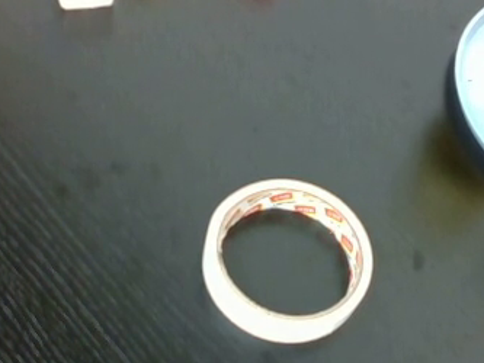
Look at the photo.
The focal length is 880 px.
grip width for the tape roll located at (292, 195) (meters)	0.091
